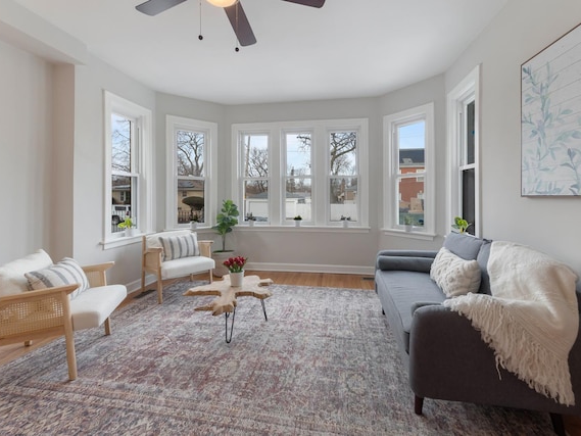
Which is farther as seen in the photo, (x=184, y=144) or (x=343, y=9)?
(x=184, y=144)

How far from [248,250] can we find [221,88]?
2592 mm

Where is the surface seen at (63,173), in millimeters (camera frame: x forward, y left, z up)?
(3224, 2413, 479)

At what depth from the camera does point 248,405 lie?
69.4 inches

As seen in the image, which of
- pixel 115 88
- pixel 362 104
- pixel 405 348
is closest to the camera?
pixel 405 348

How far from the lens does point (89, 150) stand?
3405mm

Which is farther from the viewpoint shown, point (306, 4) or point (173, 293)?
point (173, 293)

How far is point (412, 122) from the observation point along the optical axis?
14.2 feet

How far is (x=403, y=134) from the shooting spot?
444 centimetres

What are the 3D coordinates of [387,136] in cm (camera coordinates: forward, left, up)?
(453, -148, 125)

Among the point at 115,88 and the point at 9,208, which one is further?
the point at 115,88

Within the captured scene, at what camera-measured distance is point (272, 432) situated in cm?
156

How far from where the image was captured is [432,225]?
3944 millimetres

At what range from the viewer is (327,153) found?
4924 millimetres

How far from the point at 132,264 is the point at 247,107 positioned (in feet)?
10.0

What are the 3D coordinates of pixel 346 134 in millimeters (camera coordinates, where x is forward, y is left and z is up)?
(4911, -932, 1382)

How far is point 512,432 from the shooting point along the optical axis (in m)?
1.54

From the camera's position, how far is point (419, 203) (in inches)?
167

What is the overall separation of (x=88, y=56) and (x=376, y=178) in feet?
13.2

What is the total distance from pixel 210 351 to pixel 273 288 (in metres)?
1.75

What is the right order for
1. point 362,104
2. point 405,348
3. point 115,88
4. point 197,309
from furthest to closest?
point 362,104 → point 115,88 → point 197,309 → point 405,348

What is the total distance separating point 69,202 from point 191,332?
193 centimetres

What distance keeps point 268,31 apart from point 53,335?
3.06 metres
